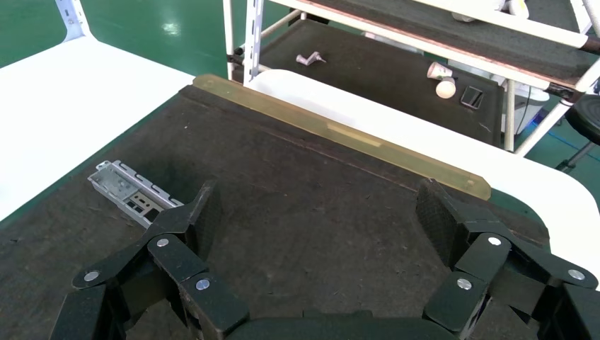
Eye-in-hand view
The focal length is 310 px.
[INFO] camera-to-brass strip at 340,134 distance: 42.9 centimeters
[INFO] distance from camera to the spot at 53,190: 31.8 centimeters
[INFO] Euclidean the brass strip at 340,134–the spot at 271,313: 25.2 centimeters
